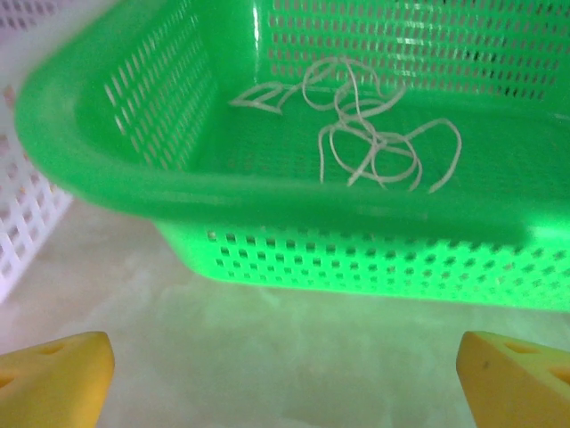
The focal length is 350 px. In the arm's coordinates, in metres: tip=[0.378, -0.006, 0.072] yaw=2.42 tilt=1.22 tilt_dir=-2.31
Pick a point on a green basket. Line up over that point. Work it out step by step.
Green basket: pixel (126, 119)
Going straight down, the gripper lands at: (279, 417)
Gap right in the image ~ -0.072 m
Gap up in the image ~ 0.100 m
Image right, in the arm's axes = (cos(yaw), sin(yaw)) = (cos(2.42), sin(2.42)) = (-0.751, 0.661)
Image up, in the arm's axes = (-sin(yaw), cos(yaw)) = (-0.661, -0.751)
Move = gap right * image right + gap up * image up = -0.072 * (-0.751, 0.661) + 0.100 * (-0.661, -0.751) = (-0.012, -0.123) m
Goal = tip + move = (0.378, -0.006) + (-0.012, -0.123) = (0.366, -0.129) m
Length of the move = sqrt((-0.012)**2 + (-0.123)**2) = 0.124 m
Lined up before the move (within 0.02 m)? 0.124 >= 0.02, so no
